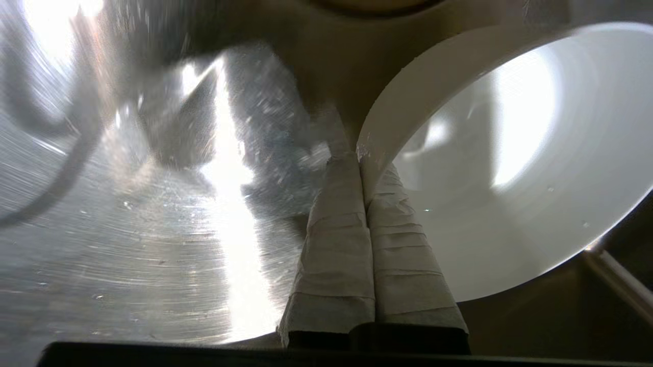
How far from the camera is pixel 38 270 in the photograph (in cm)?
15.9

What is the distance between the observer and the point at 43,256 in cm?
15.7

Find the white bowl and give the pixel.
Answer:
[510, 168]
